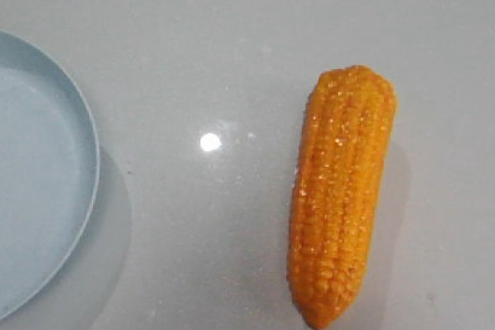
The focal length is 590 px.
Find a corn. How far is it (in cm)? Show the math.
Location: (353, 103)
Endpoints: (310, 325), (359, 65)
Size in the image = √((359 − 310)² + (325 − 65)²) = 265 px
Real size ≈ 13.4 cm
Distance from the camera = focal length × real size / size in the image = 590 × 13.4 / 265 = 29.8 cm
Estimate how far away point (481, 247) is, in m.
0.307
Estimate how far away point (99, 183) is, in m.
0.344
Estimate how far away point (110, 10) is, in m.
0.390
